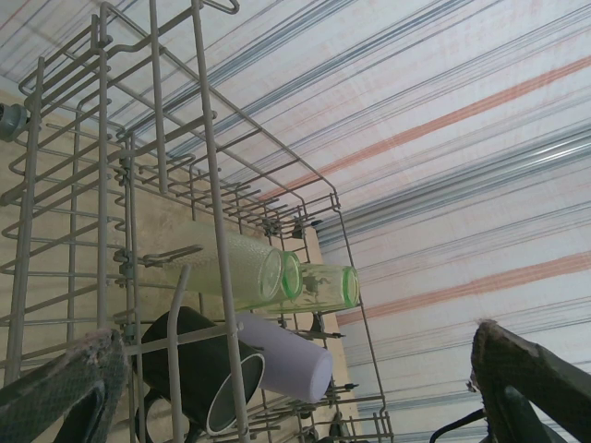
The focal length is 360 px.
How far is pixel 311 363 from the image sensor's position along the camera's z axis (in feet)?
1.314

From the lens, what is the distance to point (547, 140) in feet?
2.631

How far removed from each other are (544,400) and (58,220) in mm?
402

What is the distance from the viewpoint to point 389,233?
97.1 cm

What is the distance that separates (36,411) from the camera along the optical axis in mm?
63

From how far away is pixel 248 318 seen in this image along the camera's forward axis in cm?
46.3

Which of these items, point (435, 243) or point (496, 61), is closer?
point (496, 61)

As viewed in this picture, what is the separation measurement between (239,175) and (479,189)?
0.605 metres

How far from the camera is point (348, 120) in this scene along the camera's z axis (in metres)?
0.600

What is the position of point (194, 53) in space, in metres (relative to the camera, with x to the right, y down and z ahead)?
(-0.112, -0.191, 0.413)

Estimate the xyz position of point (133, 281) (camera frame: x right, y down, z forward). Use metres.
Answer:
(-0.163, 0.063, 0.368)

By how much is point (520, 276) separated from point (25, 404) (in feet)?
3.110

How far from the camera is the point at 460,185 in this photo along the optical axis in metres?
0.898

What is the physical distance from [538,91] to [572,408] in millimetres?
726

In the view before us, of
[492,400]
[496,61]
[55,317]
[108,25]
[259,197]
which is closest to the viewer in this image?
[492,400]

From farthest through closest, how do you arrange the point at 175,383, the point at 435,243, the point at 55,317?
1. the point at 435,243
2. the point at 55,317
3. the point at 175,383

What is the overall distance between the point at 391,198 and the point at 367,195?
3.17 inches

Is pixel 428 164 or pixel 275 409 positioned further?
pixel 428 164

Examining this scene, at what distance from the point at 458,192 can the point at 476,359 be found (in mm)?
903

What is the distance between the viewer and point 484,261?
33.59 inches

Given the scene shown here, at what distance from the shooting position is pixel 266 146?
619mm

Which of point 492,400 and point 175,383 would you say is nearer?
point 492,400

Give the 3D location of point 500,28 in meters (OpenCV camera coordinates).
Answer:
(0.276, -0.252, 0.470)
